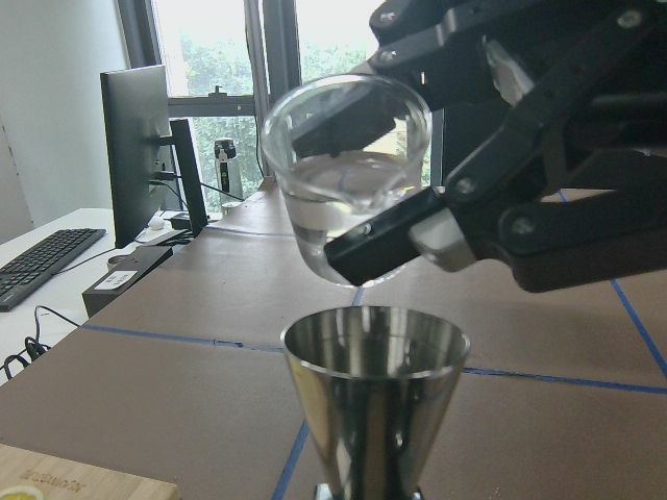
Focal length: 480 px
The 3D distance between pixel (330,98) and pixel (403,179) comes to 0.036 m.
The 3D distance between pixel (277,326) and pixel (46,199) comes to 1.889 m.
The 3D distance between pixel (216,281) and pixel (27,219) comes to 1.640 m.
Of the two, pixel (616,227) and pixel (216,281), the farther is pixel (216,281).
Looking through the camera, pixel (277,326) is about 0.712 m away.
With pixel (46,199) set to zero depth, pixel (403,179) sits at -1.990 m.
